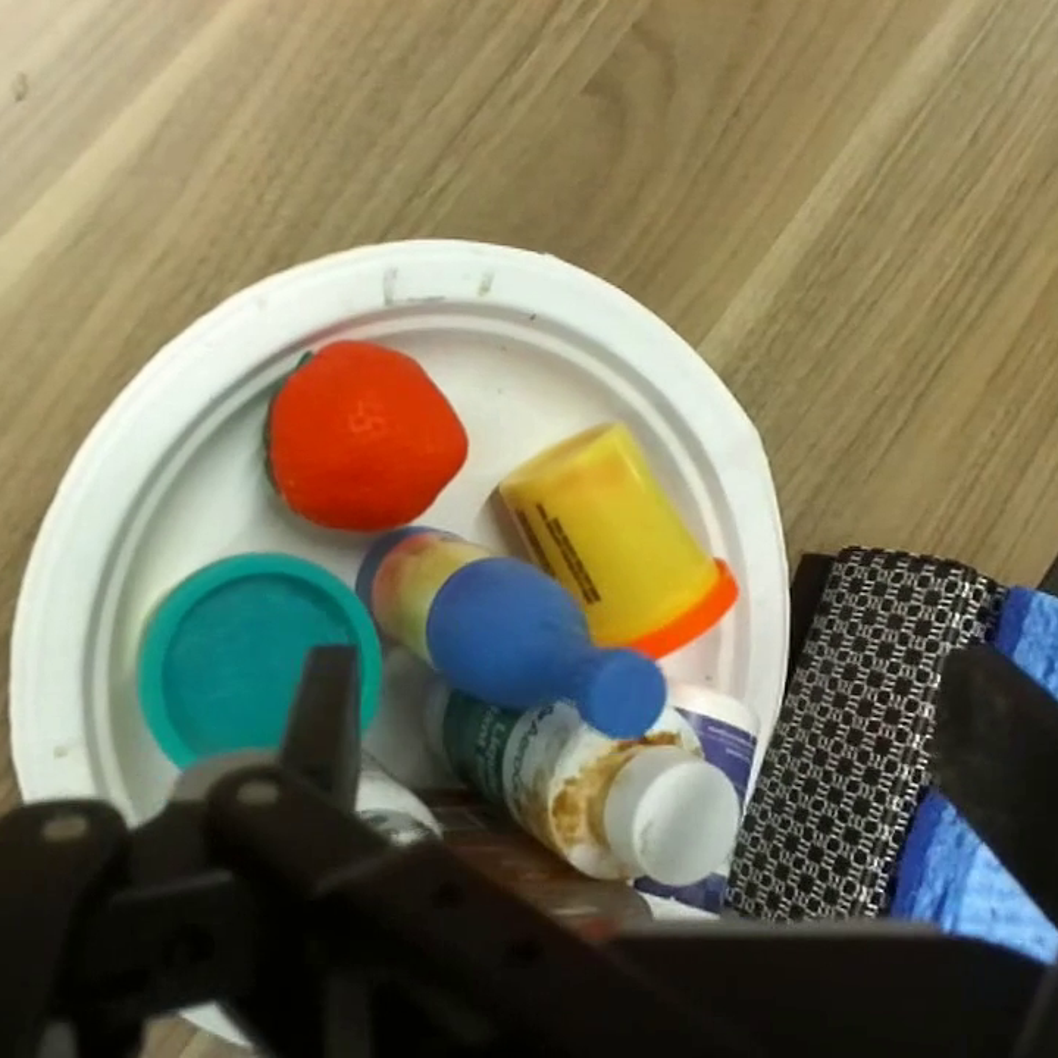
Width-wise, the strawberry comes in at 0.044 metres.
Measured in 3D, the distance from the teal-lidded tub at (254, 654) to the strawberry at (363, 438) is 0.054 metres.
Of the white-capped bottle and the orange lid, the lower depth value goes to the white-capped bottle.
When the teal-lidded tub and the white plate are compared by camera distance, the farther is the white plate.
